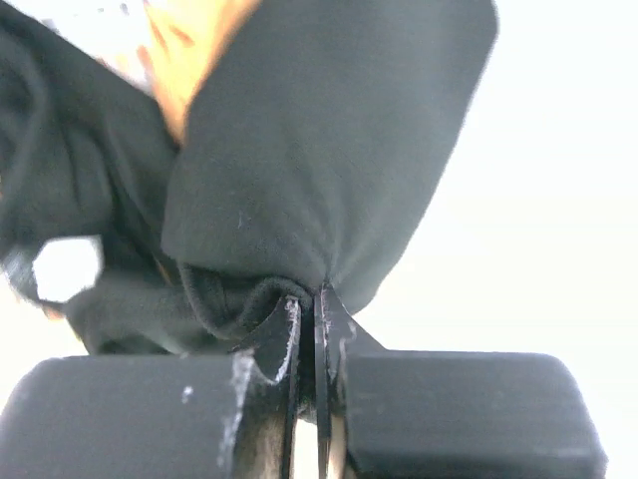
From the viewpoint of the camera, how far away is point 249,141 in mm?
148

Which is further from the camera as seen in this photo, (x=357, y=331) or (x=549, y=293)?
(x=549, y=293)

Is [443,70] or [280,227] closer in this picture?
[280,227]

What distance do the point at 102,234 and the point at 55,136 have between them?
4.2cm

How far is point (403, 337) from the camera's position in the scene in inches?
16.29

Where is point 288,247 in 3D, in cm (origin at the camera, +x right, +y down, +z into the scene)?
(-1.1, 0.2, 14.3)

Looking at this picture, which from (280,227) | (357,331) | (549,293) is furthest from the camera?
(549,293)

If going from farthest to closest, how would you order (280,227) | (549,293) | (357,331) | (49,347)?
(549,293) → (49,347) → (280,227) → (357,331)

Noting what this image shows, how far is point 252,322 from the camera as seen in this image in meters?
0.140

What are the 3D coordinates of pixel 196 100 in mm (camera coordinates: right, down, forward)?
(-47, -54, 149)

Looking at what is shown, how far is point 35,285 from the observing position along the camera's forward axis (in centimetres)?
16.0

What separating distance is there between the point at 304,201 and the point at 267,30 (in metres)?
0.067

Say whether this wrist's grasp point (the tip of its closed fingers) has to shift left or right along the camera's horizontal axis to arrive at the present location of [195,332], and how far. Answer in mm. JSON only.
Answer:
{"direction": "left", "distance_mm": 46}

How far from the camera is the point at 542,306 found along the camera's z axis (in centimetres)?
31.9

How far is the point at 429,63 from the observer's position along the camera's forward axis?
180 mm

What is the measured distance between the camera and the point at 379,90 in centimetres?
16.8

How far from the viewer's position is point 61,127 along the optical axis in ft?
0.507

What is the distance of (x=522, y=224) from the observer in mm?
296

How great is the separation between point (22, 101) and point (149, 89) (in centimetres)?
4.6

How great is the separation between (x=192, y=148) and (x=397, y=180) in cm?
9.2

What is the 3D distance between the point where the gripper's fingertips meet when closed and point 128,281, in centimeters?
7.9

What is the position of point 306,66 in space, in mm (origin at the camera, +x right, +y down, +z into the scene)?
(-5, -69, 153)

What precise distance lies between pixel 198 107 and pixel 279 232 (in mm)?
57

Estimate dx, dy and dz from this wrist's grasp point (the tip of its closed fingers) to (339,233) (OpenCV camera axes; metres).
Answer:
(0.011, -0.022, 0.016)

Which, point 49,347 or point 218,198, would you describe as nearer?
point 218,198

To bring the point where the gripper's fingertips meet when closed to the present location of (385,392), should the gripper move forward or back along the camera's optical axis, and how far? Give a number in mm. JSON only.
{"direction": "back", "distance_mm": 117}

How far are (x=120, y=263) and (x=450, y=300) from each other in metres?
0.313
